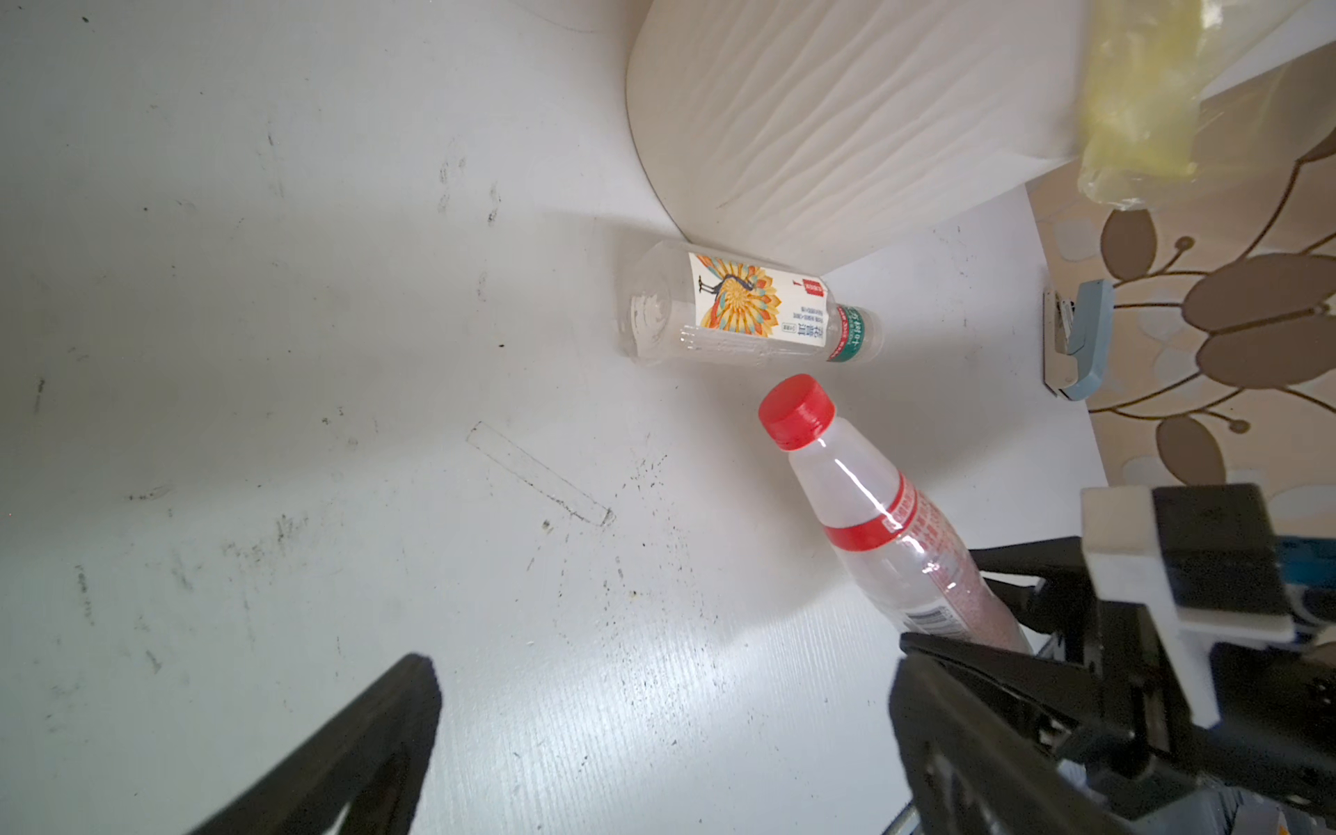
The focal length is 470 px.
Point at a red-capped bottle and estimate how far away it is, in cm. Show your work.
Pixel: (902, 552)
Edge pixels: (843, 561), (929, 500)
Size in pixels = sqrt((929 - 843)^2 + (561 - 500)^2) = 105 px
Actual size: about 4.9 cm
Depth = focal length * actual size / size in pixels = 470 * 4.9 / 105 = 21.9 cm
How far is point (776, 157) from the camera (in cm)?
25.1
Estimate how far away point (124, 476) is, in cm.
17.0
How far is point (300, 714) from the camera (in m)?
0.184
